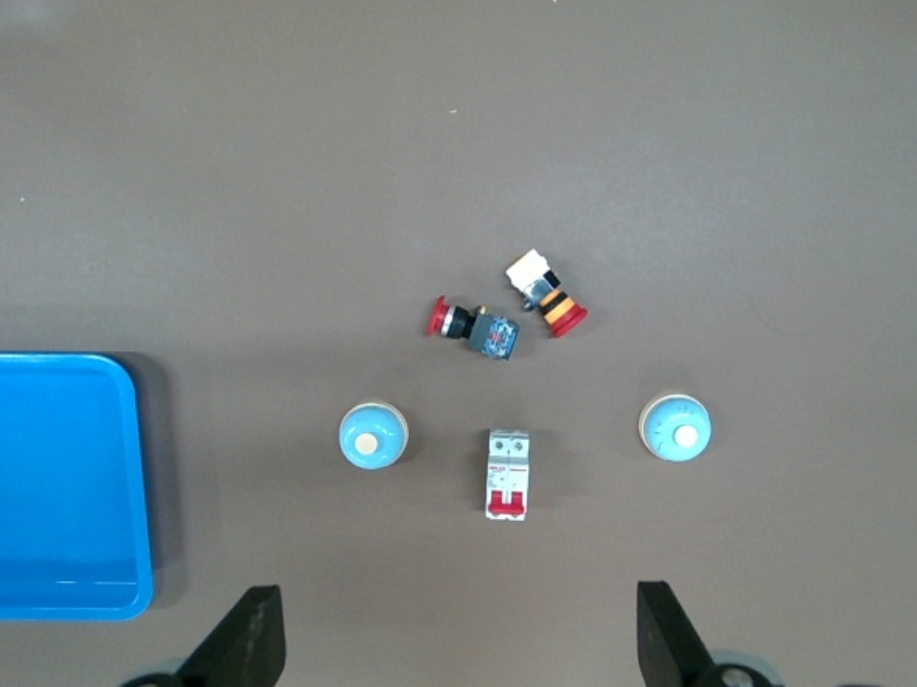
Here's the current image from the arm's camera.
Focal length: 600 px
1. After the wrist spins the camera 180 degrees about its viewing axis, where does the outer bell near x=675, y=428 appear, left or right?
left
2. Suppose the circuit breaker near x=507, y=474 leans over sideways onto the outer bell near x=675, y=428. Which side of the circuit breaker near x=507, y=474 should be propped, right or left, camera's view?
right
